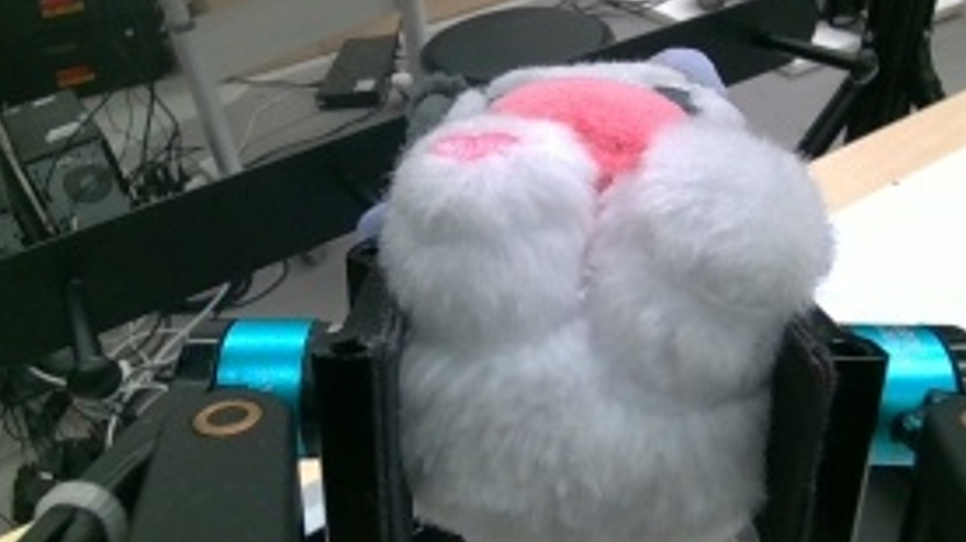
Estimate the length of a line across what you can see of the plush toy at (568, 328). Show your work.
True size ≈ 4.3 cm
Opposite edges: (402, 358), (815, 284)
Size in the image = √((815 − 402)² + (358 − 284)²) = 420 px
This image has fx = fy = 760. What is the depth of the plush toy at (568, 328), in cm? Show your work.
Distance = focal length × true size / size in the image = 760 × 4.3 / 420 = 7.8 cm
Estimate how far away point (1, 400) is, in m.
1.305
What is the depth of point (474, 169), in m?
0.072
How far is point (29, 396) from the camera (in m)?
1.304
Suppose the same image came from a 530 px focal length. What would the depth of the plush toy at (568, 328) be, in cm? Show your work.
Distance = focal length × true size / size in the image = 530 × 4.3 / 420 = 5.4 cm
